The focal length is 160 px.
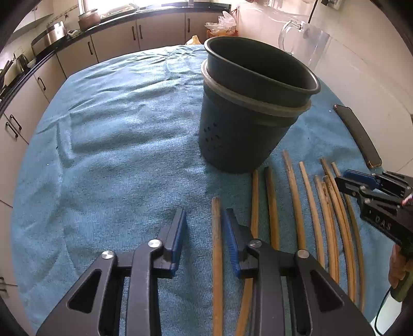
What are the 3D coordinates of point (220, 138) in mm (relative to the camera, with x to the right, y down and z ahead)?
(11, -25, 115)

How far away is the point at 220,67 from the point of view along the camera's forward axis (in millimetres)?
70

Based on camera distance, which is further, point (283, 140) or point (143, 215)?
point (283, 140)

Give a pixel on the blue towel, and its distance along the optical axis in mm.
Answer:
(116,155), 150 mm

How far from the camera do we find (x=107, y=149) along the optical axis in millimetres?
152

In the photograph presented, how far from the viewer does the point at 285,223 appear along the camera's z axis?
0.130 meters

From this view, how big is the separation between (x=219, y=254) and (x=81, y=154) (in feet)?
0.603

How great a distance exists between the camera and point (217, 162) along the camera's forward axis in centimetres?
14.2

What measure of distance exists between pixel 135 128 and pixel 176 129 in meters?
0.049

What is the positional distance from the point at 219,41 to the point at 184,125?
104 millimetres

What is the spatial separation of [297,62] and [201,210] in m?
0.149

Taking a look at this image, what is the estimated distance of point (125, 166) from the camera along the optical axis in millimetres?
144

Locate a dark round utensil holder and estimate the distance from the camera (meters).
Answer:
(245,129), 0.097 meters

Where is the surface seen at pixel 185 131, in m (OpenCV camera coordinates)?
(-0.022, -0.045, 0.170)

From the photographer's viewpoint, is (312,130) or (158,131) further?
(312,130)

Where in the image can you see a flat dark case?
[358, 134]

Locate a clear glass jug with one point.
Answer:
[307, 39]

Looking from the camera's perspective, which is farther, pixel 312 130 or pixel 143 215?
pixel 312 130

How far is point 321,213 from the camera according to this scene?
0.136m

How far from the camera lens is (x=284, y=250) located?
118mm

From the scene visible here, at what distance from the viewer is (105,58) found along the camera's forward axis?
83.8 cm
